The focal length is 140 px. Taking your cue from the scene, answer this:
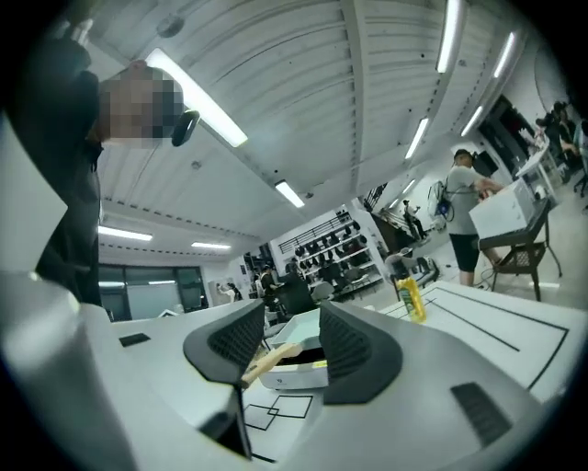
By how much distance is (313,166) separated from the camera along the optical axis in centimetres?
266.8

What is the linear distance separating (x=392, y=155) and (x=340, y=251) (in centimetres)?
294.3

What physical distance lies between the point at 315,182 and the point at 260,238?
2.854 m

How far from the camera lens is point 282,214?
13.549 feet

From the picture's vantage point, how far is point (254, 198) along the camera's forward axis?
2.913 metres

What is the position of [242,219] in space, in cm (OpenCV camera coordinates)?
(-134.6, -31.7, 347.6)

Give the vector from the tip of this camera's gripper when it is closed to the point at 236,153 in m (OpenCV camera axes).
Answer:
(-0.765, -1.119, 1.539)

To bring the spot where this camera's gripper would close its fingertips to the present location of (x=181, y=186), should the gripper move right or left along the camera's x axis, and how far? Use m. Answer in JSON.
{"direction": "left", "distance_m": 1.792}

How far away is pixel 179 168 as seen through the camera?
1527 mm

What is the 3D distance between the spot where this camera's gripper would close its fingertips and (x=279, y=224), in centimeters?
461.1

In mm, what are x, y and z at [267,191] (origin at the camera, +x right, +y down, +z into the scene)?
(-548, -854, 2864)

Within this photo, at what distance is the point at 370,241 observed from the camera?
3.444m

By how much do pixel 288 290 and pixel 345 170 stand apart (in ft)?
9.634

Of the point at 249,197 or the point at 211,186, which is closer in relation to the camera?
the point at 211,186

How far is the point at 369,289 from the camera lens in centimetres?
307.8

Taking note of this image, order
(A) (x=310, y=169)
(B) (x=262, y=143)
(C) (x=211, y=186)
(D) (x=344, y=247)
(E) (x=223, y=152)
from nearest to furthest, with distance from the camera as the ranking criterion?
(E) (x=223, y=152), (B) (x=262, y=143), (C) (x=211, y=186), (A) (x=310, y=169), (D) (x=344, y=247)

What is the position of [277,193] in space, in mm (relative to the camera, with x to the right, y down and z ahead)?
(-320, -787, 2788)

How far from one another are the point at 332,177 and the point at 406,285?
333.2 cm

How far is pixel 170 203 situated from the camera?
1957mm

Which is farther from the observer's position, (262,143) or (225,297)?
(225,297)

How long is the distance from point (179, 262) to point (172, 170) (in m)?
3.183

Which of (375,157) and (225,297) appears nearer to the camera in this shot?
(375,157)

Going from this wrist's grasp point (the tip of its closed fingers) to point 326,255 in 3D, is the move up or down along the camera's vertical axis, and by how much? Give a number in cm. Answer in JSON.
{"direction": "down", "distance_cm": 57.6}

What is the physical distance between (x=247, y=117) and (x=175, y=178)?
1.378 m

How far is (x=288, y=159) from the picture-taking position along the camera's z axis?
226.3cm

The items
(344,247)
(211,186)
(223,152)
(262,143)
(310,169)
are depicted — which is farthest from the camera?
(344,247)

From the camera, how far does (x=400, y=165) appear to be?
11.069 ft
